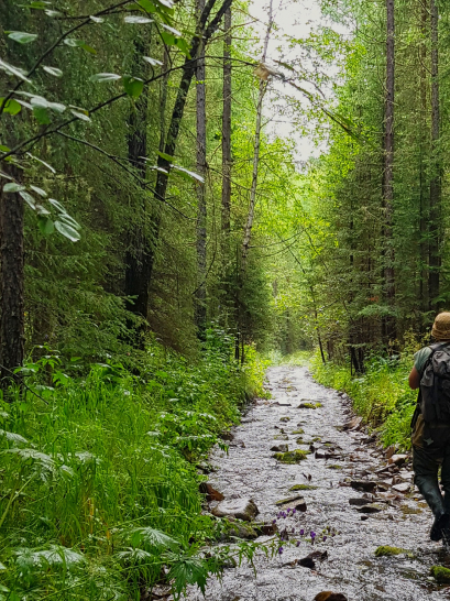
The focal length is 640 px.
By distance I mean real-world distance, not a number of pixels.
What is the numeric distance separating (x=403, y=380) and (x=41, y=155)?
9841 mm

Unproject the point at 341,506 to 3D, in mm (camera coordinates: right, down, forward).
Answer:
(1544, 2747, 8114)

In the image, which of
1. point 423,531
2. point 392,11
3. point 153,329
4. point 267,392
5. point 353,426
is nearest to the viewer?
point 423,531

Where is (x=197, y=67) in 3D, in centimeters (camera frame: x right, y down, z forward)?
(-25, -262, 795)

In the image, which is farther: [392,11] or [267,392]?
[267,392]

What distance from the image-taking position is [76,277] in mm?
10400

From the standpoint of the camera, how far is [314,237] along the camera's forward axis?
95.6 ft

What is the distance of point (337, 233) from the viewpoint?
23.2m

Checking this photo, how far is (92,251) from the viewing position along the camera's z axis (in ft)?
34.1

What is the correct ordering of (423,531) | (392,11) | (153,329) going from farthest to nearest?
(392,11) → (153,329) → (423,531)

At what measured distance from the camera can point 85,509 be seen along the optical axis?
4.85 m

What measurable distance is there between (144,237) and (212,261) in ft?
28.3

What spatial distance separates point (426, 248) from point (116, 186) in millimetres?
10418

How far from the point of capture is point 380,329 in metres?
21.6

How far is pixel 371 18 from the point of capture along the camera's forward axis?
22.5 meters

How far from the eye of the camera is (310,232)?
90.8ft

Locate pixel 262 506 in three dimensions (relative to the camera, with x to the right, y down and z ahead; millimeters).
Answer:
(480, 2645, 7944)

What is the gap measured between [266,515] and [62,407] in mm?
2760

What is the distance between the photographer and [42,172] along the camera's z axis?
8710mm

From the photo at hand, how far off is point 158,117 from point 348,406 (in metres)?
11.5

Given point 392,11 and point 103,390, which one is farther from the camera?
point 392,11

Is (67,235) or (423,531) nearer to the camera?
(67,235)

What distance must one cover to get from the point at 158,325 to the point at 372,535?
26.9ft
